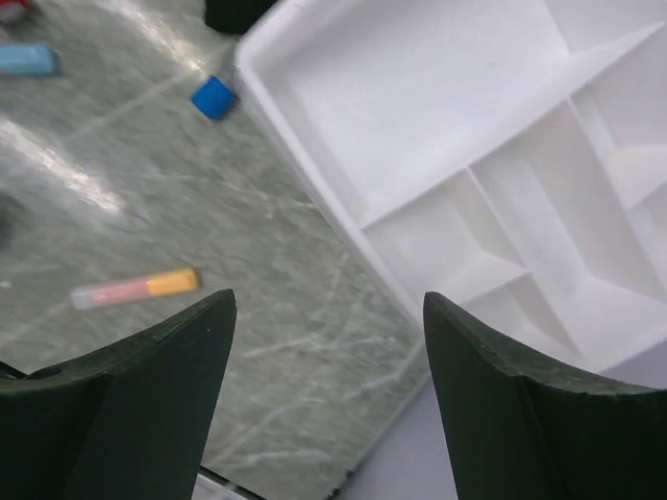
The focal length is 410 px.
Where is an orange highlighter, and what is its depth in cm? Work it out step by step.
Location: (174, 281)
Opposite edges: (72, 300), (198, 277)
Span in the image = sqrt((198 - 72)^2 + (300 - 277)^2) = 128 px
True span: about 12.3 cm
Depth = focal length * true span / span in the image = 410 * 12.3 / 128 = 39.4 cm
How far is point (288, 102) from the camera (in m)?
0.20
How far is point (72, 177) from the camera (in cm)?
38.5
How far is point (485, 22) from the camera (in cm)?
20.8
